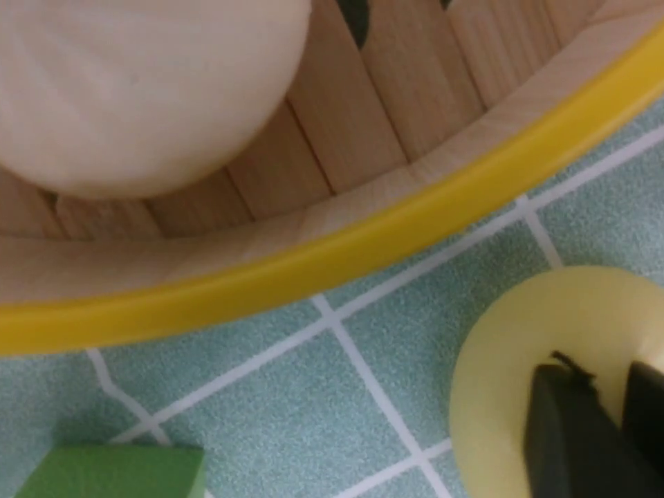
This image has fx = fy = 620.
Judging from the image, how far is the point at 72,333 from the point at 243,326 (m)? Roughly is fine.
0.07

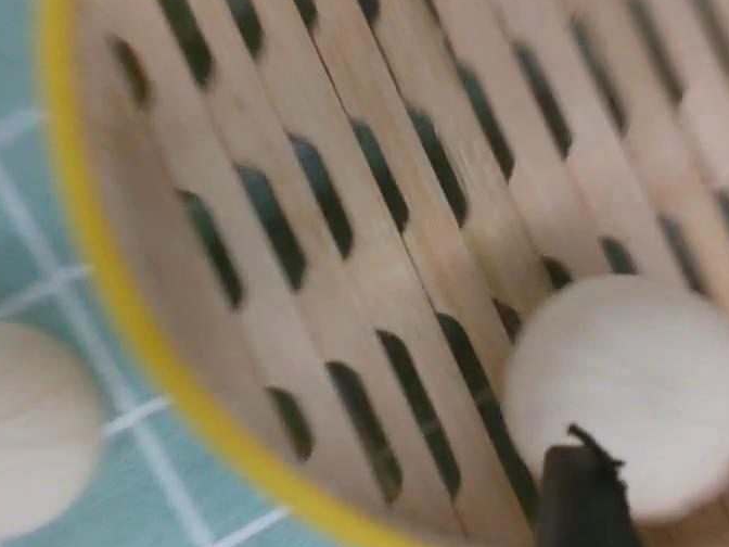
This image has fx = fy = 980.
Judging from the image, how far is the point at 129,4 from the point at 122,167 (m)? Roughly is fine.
0.04

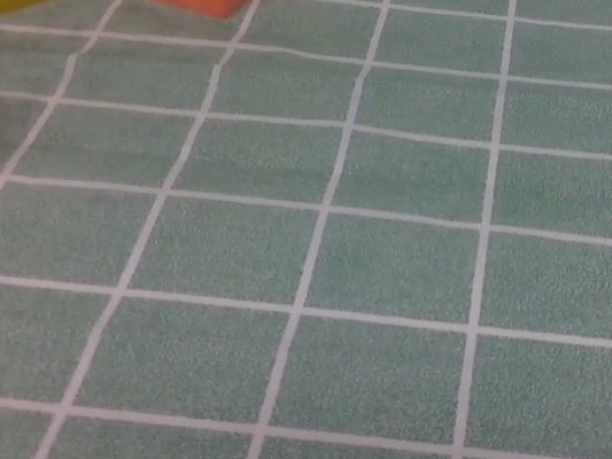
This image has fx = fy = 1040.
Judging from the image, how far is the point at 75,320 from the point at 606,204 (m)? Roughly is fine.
0.15

